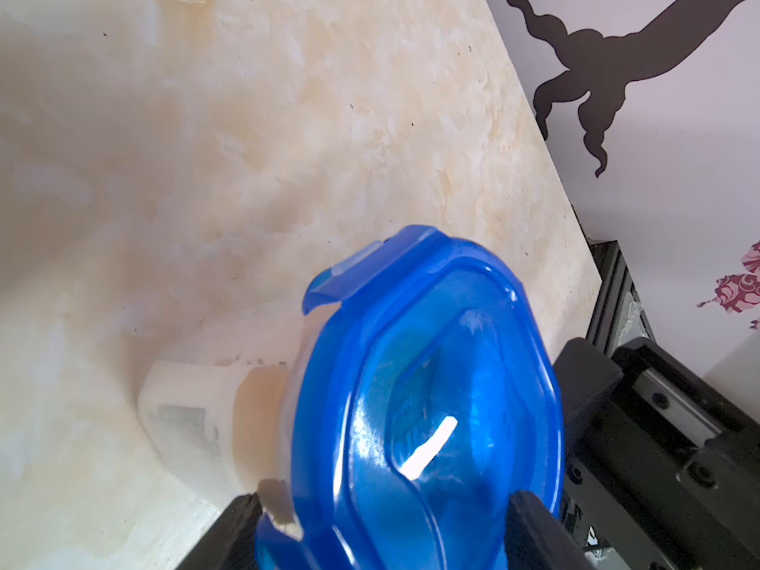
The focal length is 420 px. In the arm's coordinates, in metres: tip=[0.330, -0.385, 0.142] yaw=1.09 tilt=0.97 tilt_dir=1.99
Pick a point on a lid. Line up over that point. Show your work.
Lid: pixel (423, 442)
Where the gripper would land: (185, 456)
Offset right in the image ~ 0.011 m
Offset up in the image ~ 0.015 m
Image right, in the arm's axes = (cos(yaw), sin(yaw)) = (cos(1.09), sin(1.09)) = (0.462, 0.887)
Image up, in the arm's axes = (-sin(yaw), cos(yaw)) = (-0.887, 0.462)
Move = offset right * image right + offset up * image up = 0.011 * (0.462, 0.887) + 0.015 * (-0.887, 0.462) = (-0.008, 0.017) m
New position = tip + move = (0.330, -0.385) + (-0.008, 0.017) = (0.322, -0.368) m
Distance to move = sqrt((-0.008)**2 + 0.017**2) = 0.019 m
Already lined up (within 0.02 m)? 0.019 < 0.02, so yes
